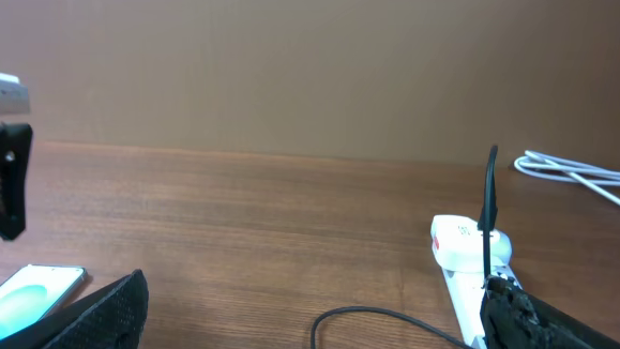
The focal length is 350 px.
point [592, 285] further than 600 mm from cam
no
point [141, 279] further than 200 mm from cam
no
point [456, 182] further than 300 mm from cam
yes
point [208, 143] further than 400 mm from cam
yes
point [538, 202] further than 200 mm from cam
yes
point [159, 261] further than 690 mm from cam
no
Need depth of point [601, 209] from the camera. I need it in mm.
494 mm
